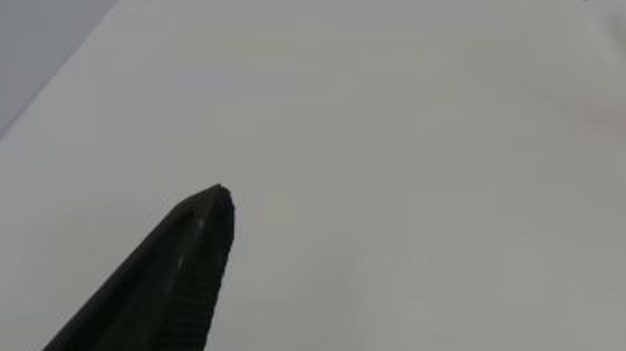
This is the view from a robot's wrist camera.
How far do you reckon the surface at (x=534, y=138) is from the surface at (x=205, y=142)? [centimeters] 20.7 cm
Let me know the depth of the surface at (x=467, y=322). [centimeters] 26.2 cm
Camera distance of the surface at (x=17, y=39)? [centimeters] 44.4 cm
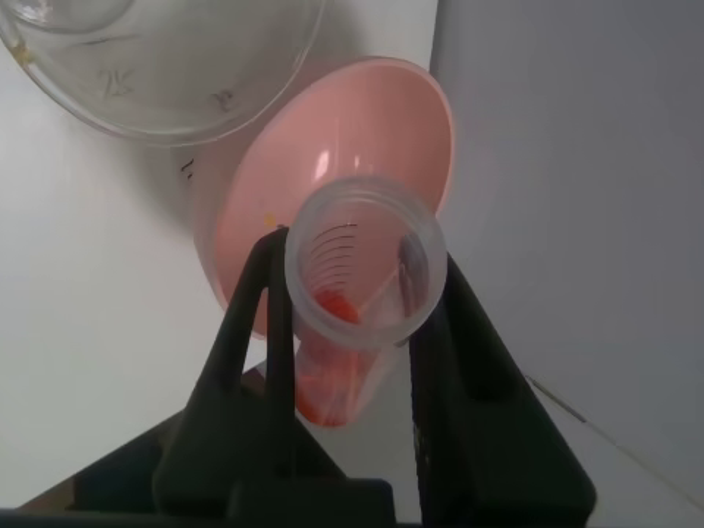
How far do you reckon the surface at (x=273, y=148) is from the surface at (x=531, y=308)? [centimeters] 21.7 cm
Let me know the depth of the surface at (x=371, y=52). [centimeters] 28.7 cm
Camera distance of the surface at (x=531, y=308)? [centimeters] 35.4 cm
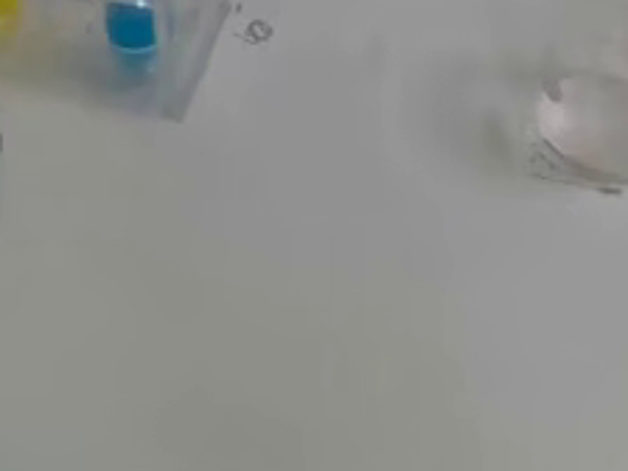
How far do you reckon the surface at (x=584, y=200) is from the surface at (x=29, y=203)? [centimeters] 24.5 cm
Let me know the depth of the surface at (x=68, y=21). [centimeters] 43.1 cm
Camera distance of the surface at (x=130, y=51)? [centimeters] 40.8 cm
